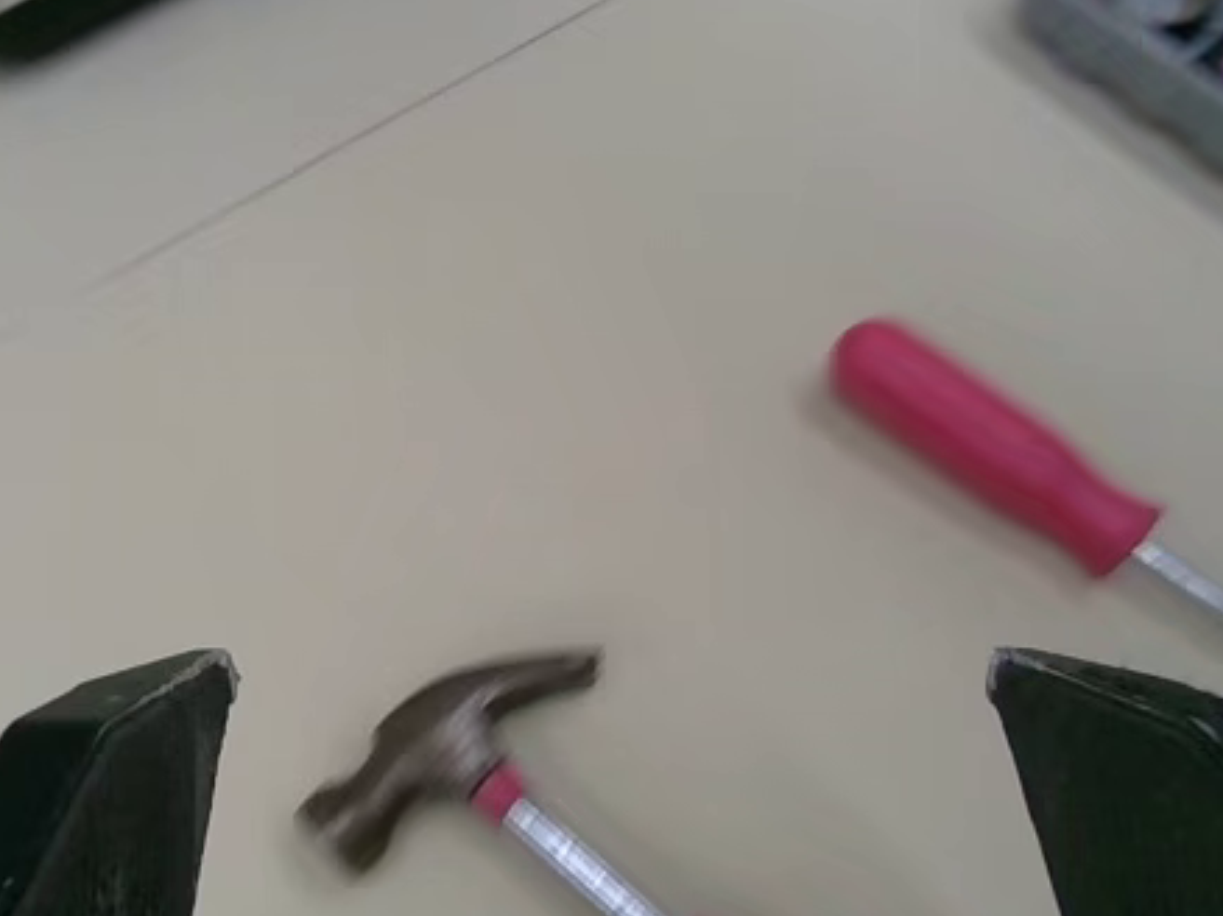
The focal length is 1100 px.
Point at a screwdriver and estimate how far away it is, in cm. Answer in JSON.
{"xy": [928, 400], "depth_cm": 26.4}
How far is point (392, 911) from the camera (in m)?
0.23
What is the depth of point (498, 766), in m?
0.24
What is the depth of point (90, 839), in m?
0.07
